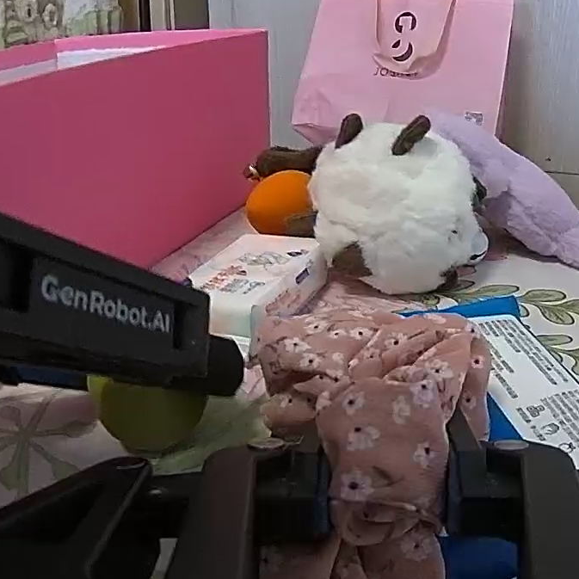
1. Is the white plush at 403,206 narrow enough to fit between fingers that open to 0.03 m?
No.
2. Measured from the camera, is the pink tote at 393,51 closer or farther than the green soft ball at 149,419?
farther
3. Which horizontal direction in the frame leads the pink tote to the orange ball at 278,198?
left
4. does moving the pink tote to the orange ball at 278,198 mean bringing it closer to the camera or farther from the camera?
closer
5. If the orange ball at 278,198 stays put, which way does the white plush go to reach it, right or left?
left
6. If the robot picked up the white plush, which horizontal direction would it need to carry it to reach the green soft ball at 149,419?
left
